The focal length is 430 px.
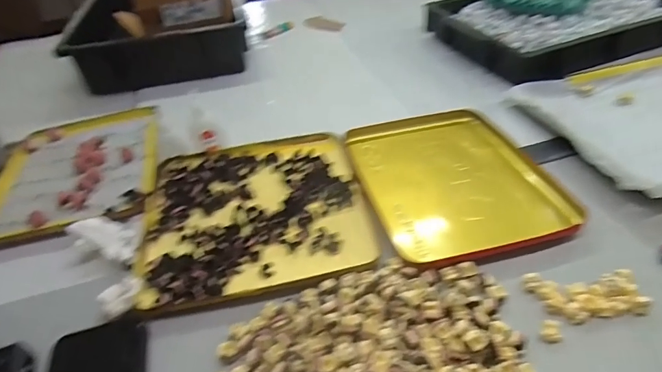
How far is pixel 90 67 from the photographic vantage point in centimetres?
71.5

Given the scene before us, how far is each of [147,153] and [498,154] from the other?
46.3 cm

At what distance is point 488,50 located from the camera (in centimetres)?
68.8

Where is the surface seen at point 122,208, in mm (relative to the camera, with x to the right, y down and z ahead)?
(-247, 27, 504)

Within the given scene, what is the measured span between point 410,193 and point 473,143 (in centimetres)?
11.9

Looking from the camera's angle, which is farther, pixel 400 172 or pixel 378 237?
pixel 400 172

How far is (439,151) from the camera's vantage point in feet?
1.808

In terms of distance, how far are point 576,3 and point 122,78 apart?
78.1cm

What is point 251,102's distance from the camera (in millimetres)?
714

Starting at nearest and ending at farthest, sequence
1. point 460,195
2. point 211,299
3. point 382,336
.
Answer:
point 382,336
point 211,299
point 460,195

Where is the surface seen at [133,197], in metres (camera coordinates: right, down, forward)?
(-0.232, 0.013, 0.500)

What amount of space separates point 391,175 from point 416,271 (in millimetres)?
161

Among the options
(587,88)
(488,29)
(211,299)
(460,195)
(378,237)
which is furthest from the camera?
(488,29)

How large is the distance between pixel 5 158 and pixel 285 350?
511mm

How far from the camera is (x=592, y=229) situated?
0.423 metres

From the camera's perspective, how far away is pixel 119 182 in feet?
1.815

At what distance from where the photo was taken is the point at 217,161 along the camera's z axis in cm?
55.0

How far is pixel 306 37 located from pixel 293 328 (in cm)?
69.7

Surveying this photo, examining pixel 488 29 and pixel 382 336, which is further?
pixel 488 29

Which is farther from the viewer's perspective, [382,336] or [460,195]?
[460,195]

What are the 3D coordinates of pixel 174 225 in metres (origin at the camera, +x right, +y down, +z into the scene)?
(-0.175, 0.045, 0.476)

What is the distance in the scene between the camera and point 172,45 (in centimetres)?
71.8

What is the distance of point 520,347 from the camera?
0.337 meters
